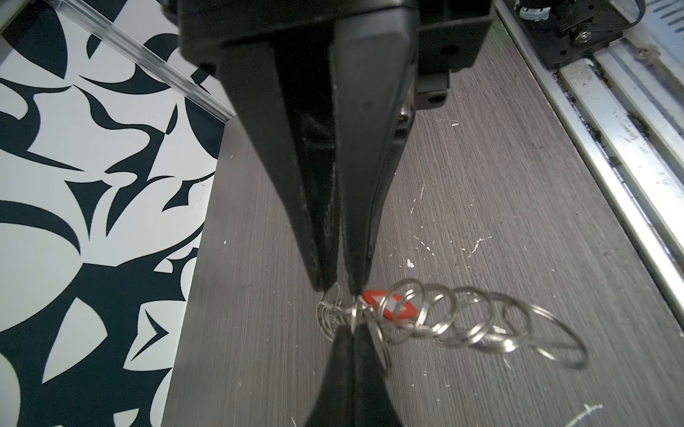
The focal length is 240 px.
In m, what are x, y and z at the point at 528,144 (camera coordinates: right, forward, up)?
(0.200, 0.268, 0.063)

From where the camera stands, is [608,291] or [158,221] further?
[158,221]

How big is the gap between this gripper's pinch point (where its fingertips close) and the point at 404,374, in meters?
0.211

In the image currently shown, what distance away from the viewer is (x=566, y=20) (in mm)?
276

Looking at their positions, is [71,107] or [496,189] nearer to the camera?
[496,189]

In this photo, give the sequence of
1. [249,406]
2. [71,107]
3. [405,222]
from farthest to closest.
[71,107], [249,406], [405,222]

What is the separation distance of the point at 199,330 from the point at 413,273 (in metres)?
0.447

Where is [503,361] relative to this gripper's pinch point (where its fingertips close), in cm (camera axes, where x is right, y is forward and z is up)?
(14.1, 12.5, -8.5)

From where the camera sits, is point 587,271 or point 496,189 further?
point 496,189

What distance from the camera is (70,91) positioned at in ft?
1.617

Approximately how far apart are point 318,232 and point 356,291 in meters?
0.024

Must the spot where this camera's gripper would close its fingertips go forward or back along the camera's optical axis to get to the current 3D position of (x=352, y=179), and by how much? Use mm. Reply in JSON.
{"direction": "back", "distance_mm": 22}

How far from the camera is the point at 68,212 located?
1.456 ft

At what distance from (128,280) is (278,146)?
618mm

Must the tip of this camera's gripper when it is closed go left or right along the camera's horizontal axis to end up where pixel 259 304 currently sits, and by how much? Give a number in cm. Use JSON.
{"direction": "left", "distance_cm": 15.5}

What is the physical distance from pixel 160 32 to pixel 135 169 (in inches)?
12.72

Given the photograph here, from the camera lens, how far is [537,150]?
0.262 metres

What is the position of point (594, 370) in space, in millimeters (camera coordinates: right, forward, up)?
(193, 189, -124)

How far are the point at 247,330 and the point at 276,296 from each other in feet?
0.256

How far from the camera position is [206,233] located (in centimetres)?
58.8

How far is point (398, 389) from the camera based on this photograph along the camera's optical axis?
0.838ft

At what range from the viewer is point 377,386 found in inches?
2.53

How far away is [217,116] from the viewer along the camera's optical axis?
0.770m

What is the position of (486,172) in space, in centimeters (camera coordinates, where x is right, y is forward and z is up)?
(16.0, 28.2, 3.4)

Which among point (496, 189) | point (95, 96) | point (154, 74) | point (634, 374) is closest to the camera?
point (634, 374)

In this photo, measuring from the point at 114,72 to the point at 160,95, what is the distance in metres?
0.094

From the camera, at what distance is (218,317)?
0.455m
